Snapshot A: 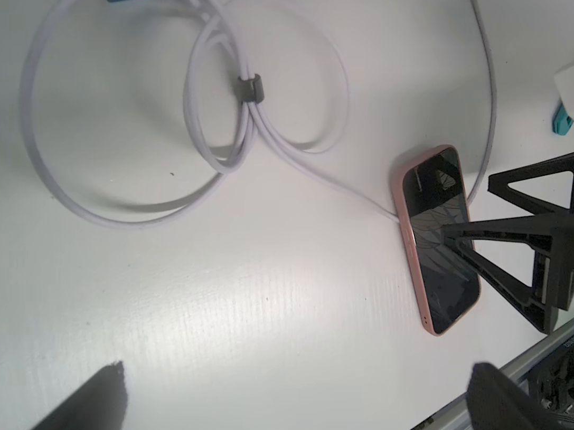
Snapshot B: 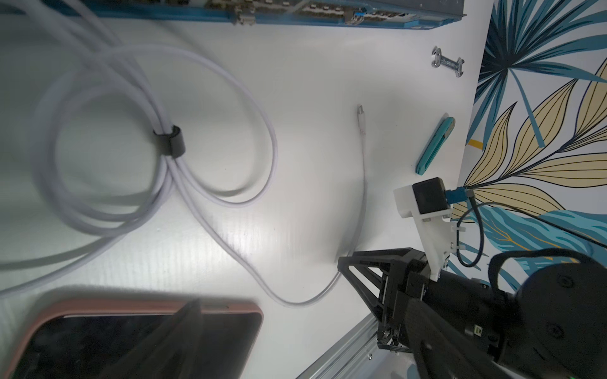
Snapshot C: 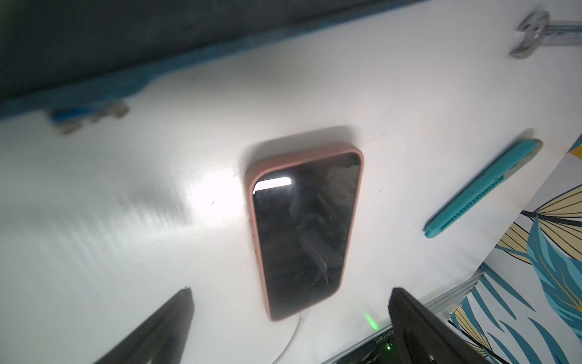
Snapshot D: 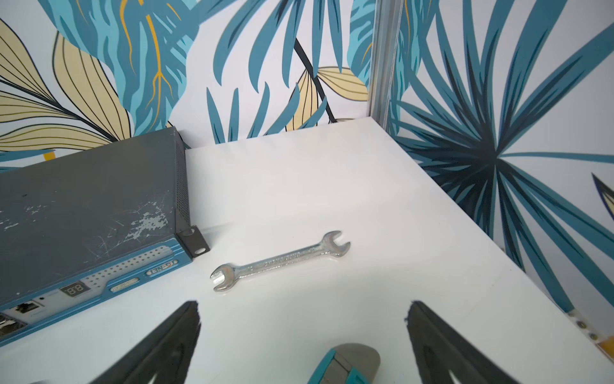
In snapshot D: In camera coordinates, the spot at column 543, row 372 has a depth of 0.152m.
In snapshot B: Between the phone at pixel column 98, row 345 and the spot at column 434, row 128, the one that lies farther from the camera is the spot at column 434, row 128.
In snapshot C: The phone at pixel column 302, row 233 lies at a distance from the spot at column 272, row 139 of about 0.063m.
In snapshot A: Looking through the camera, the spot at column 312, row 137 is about 0.247m away.
